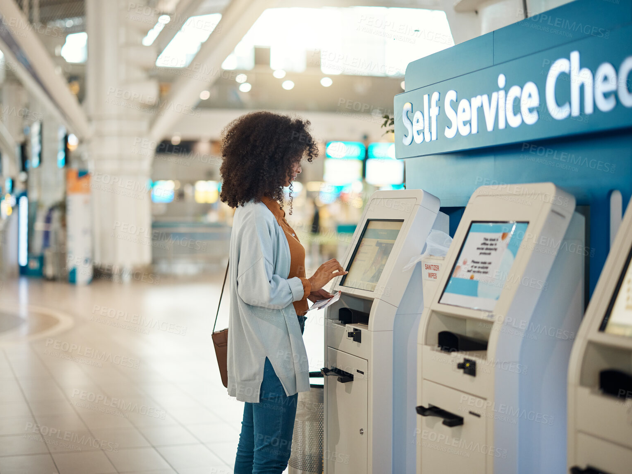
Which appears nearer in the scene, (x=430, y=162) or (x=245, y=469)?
(x=245, y=469)

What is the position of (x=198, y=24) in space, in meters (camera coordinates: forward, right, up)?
(14.06, -2.65, 4.80)

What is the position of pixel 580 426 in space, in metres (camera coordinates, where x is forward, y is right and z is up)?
(1.65, 0.70, -0.50)

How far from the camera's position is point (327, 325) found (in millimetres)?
2705

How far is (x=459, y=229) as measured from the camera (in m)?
2.25

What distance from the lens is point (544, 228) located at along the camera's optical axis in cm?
189

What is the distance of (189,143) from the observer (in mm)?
18220

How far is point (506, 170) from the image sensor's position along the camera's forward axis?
2539 mm

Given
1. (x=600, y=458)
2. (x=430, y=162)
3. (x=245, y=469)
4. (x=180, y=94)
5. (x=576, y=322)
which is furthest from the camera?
(x=180, y=94)

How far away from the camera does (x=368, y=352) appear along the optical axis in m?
2.39

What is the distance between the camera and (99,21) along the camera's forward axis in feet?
37.2

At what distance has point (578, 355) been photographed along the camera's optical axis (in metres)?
1.65

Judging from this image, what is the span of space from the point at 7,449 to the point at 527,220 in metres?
3.14

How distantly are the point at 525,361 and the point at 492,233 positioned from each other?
0.44 metres

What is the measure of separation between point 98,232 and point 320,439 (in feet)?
33.7

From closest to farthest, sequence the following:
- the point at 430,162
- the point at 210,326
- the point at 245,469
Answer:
the point at 245,469
the point at 430,162
the point at 210,326

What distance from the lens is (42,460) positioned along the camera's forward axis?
11.1ft

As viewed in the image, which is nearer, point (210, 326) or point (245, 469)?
point (245, 469)

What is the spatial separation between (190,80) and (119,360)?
6.09 m

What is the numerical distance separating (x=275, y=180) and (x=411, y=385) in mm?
983

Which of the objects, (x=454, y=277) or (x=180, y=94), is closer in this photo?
(x=454, y=277)

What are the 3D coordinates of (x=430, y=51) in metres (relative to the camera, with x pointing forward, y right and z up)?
(13.35, 2.46, 3.98)

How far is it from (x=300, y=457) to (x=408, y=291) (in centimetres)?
100
